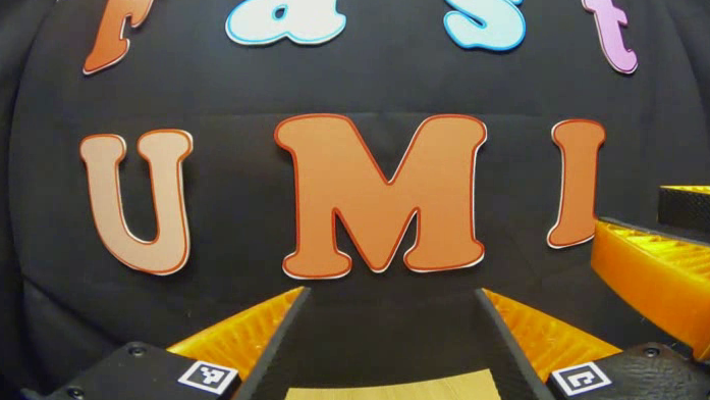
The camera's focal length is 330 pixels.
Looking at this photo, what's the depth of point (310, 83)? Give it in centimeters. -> About 45.0 cm
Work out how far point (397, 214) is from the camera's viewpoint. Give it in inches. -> About 19.1 in
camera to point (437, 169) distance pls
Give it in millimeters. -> About 478 mm
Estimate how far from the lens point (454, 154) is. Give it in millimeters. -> About 476 mm
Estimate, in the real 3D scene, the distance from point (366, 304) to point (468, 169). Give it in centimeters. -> About 30.0 cm
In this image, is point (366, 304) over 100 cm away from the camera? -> No
